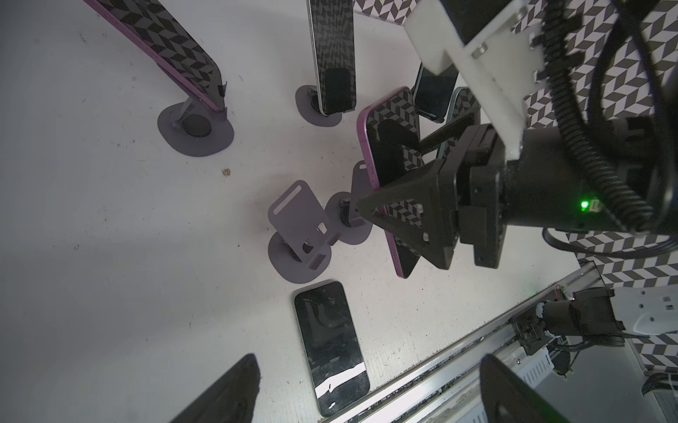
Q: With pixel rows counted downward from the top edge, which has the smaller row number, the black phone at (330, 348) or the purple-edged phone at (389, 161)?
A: the purple-edged phone
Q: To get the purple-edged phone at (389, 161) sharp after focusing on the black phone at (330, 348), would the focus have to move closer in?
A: yes
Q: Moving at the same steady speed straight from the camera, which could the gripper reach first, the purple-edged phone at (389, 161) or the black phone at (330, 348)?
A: the purple-edged phone
